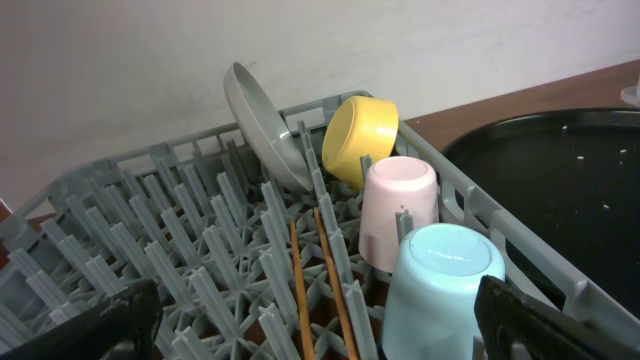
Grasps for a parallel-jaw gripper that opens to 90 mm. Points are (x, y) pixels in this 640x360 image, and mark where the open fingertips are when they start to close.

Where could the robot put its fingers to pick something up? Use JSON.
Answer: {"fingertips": [[205, 263], [235, 245]]}

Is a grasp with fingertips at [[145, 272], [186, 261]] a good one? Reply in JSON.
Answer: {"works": true}

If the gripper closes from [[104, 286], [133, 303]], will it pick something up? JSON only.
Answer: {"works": false, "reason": "misses"}

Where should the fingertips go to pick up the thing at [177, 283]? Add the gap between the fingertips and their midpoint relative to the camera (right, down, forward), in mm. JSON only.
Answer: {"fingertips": [[147, 264], [186, 274]], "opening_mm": 52, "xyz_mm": [-143, 82, 298]}

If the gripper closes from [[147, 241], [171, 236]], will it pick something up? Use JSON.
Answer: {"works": false, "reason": "finger_hits_object"}

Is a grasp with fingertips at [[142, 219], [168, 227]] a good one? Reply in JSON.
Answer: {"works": false, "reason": "misses"}

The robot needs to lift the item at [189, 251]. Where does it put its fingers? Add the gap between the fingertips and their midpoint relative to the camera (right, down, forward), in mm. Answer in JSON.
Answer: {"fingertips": [[163, 237], [194, 233]], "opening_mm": 36, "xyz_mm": [-152, 59, 347]}

